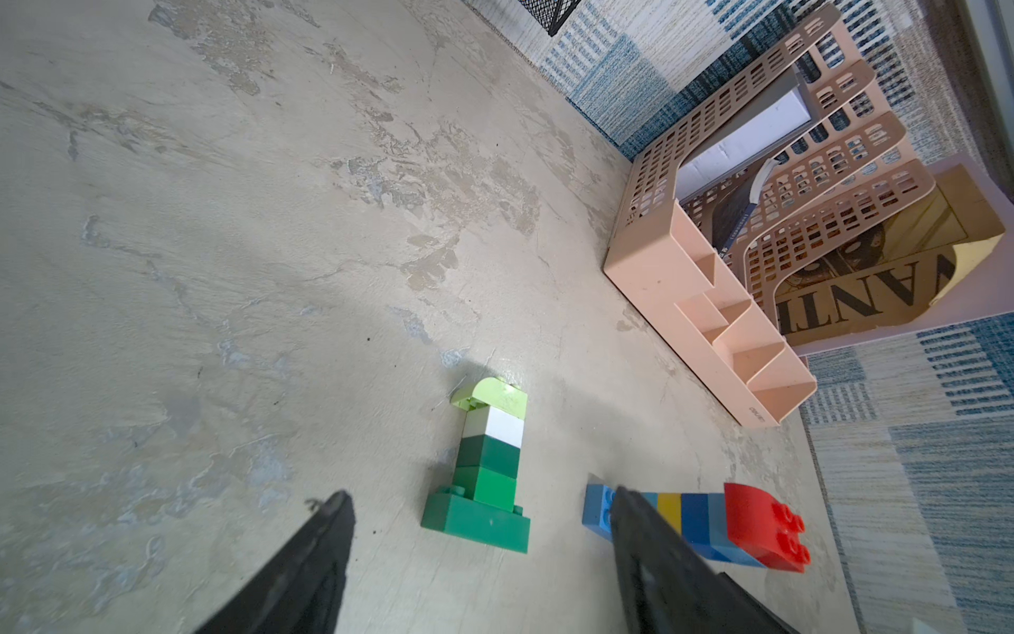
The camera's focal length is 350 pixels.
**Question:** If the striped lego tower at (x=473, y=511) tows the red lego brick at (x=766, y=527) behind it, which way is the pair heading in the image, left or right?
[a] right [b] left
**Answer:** b

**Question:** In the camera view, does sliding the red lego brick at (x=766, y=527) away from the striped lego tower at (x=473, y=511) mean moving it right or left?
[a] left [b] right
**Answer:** b

